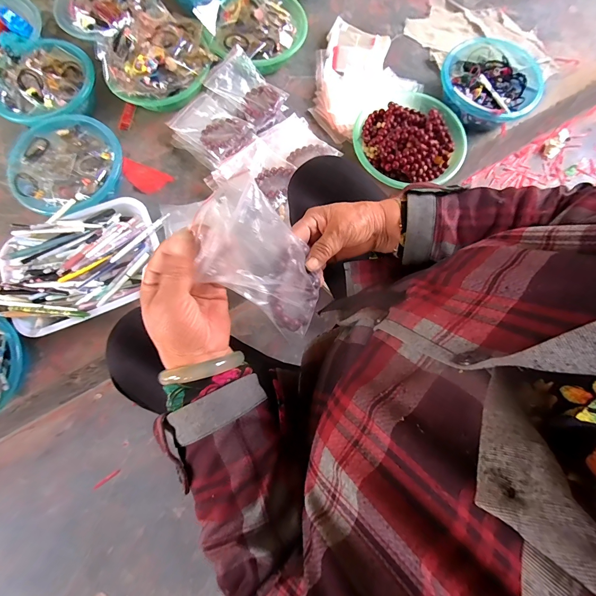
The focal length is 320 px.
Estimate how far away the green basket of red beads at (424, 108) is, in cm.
69.9
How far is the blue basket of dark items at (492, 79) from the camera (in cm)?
76.3
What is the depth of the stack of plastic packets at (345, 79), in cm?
78.2
